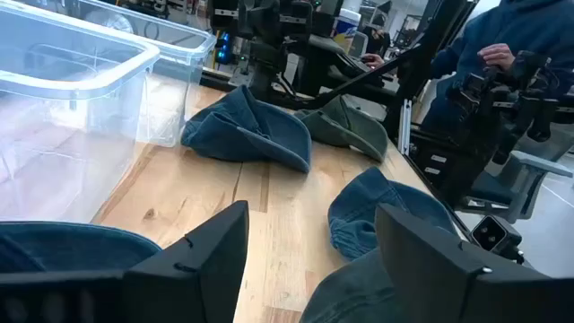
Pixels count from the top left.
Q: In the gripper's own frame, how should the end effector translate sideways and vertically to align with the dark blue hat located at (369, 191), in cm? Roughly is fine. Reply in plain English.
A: The in-plane displacement from the gripper axis to the dark blue hat located at (369, 191) amounts to 10 centimetres to the right and 11 centimetres down.
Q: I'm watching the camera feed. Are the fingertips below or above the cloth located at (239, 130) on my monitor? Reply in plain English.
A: In the image, the fingertips are below the cloth located at (239, 130).
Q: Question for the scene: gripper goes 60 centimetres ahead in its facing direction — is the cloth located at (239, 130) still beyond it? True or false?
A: false
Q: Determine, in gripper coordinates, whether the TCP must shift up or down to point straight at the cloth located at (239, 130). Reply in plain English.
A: In gripper coordinates, pointing straight at the cloth located at (239, 130) requires the gripper to move down.
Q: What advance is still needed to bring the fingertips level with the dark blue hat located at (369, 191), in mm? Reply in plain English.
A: The axial distance from the jaws to the dark blue hat located at (369, 191) is 252 millimetres.
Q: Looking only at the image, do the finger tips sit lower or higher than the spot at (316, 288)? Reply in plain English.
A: The finger tips are higher in the image.
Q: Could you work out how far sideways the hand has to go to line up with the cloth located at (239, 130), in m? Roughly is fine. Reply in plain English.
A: The side-to-side move that centers the gripper on the cloth located at (239, 130) is 0.08 metres to the left.
